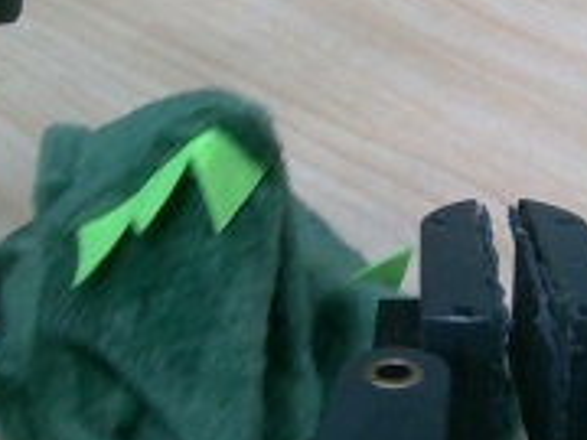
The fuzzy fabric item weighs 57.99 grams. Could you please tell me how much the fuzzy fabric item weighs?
It weighs 57.99 grams.
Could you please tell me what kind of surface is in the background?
It is a light surface with a wood-grain look.
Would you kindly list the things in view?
Green plush fabric item with bright green spikes, black gripper jaws, wood-look surface
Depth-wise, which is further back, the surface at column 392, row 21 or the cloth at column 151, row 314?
The surface at column 392, row 21.
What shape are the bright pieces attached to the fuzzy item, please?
They are pointed and roughly triangular, like spikes.
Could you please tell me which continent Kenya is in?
Africa
